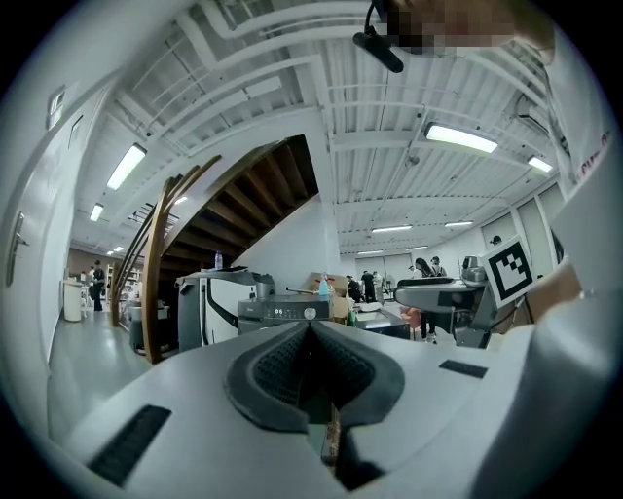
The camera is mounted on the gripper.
Q1. Is the spot at pixel (420, 300) farther from the camera than the wooden staircase located at (242, 200), or is it the other way around?
A1. The wooden staircase located at (242, 200)

Q2. Say the depth of the spot at pixel (245, 273). Roughly is fine.
A2. 1.3 metres

Q3. From this vantage point, how far off is the spot at pixel (310, 202)? Roughly is fine.
A3. 2.6 metres

Q4. Give me the depth of the spot at pixel (258, 268). Roughly is fine.
A4. 2.4 metres

Q5. Please estimate how far the spot at pixel (310, 299) lies from the wooden staircase located at (242, 200). Roughly is fine.
A5. 1.5 metres

Q6. The spot at pixel (345, 300) is how far from the camera? Roughly is fine.
A6. 1.4 metres

Q7. Estimate depth: the spot at pixel (310, 299). Roughly is fine.
A7. 0.9 metres

